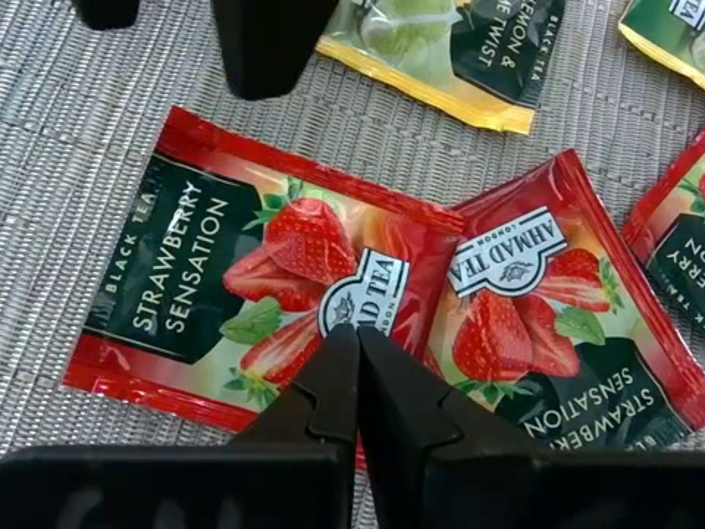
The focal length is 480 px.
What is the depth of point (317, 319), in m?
0.110
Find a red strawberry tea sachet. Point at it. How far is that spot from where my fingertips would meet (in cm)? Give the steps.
Where the fingertips would meet: pixel (363, 351), depth ~ 11.0 cm
Red strawberry tea sachet: pixel (272, 250), depth ~ 11.1 cm
Ahead = object depth - fingertip depth = 11.1 - 11.0 = 0.1 cm
Right of the fingertips ~ -2.1 cm
Down from the fingertips ~ -2.3 cm
Straight-line distance = sqrt(ahead**2 + right**2 + down**2) = sqrt(0.1**2 + (-2.1)**2 + (-2.3)**2) = 3.1 cm
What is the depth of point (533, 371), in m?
0.115
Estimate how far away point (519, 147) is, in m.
0.127
